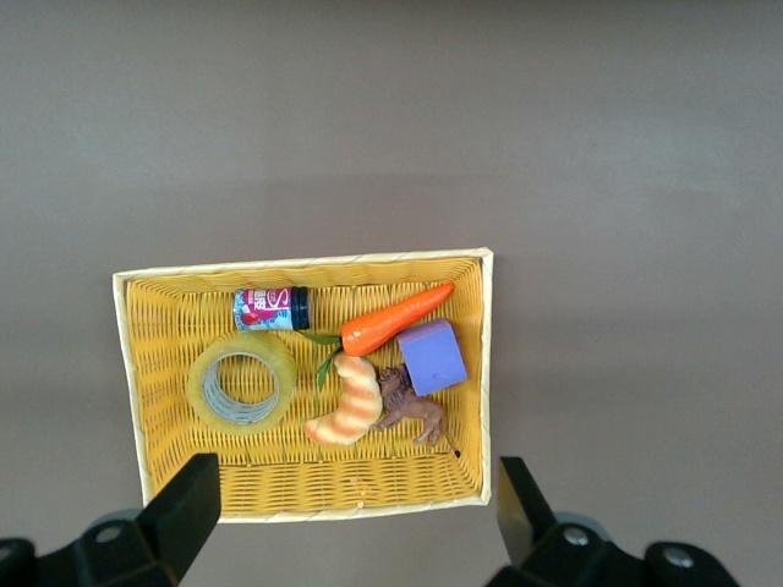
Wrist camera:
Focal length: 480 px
1. After mirroring the image left-to-right, on which side of the gripper, right or left, would the purple block at (x=428, y=345) sit?
[a] left
[b] right
[a] left
2. If the gripper needs to retreat from the purple block at (x=428, y=345), does it go right or left from the camera's viewpoint?
[a] right
[b] left
[b] left
3. If an object sitting exactly at the photo's centre swapped places with the tape, which way would the tape move, left or right?
[a] left
[b] right
[b] right
4. Which side of the image centre has room free of the tape, left or right?
[a] right
[b] left
[a] right
